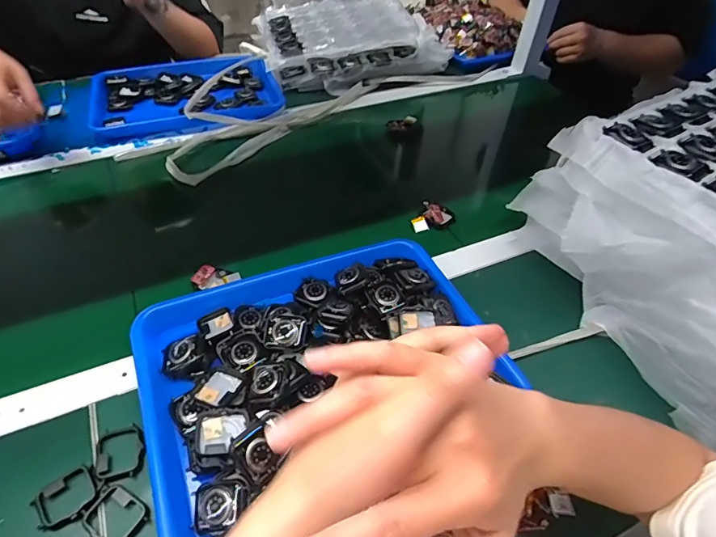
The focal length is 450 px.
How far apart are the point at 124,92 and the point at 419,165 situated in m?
1.059

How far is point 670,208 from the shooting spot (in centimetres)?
40.4

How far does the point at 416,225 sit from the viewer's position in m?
0.612

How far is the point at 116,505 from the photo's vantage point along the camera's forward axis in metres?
0.361

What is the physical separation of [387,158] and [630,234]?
4.559ft

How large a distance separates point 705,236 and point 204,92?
29.57 inches

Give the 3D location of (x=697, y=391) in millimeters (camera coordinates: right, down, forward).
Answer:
(299, 108, 406)

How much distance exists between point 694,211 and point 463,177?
115.8cm

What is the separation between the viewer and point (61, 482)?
0.369m

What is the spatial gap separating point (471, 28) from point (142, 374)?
0.865 m

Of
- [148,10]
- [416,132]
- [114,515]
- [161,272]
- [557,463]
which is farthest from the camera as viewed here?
[416,132]

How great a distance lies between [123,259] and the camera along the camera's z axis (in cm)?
113.3

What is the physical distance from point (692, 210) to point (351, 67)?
2.035 feet

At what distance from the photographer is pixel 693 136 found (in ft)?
1.460

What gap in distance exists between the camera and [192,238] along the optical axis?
3.636 ft

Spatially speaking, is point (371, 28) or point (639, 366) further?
point (371, 28)

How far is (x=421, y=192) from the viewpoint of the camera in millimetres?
1741

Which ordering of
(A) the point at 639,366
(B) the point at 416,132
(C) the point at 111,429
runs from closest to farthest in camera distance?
(C) the point at 111,429 → (A) the point at 639,366 → (B) the point at 416,132

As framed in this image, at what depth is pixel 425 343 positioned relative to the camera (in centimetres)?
23.9

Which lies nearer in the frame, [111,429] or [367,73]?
[111,429]

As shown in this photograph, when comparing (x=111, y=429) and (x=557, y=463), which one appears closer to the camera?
(x=557, y=463)

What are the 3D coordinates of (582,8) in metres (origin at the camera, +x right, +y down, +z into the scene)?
(0.538, -0.623, 1.096)

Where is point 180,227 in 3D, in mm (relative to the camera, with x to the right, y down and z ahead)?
(-436, -100, 1095)
